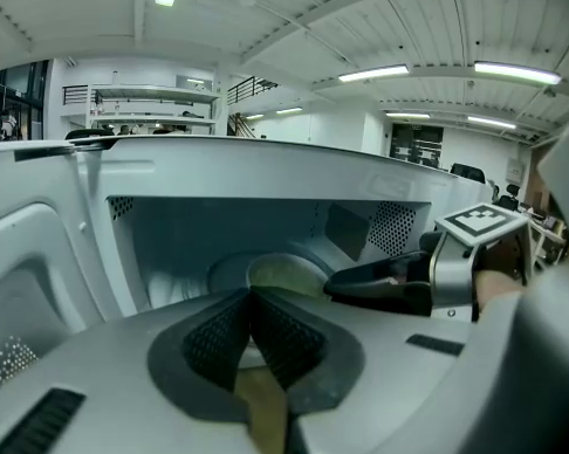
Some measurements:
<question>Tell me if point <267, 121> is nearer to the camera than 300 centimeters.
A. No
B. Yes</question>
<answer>A</answer>
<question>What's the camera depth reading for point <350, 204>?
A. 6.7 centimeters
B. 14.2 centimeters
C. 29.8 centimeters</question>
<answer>C</answer>
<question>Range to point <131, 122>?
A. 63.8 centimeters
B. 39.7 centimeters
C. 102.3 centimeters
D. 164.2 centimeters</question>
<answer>D</answer>
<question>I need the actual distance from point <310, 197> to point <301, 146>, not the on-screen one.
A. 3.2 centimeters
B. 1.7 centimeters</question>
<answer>A</answer>
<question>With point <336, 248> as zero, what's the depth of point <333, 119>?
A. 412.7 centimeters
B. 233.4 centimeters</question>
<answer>A</answer>
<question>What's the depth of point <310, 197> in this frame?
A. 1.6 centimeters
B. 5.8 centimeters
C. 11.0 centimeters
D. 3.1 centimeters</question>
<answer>C</answer>
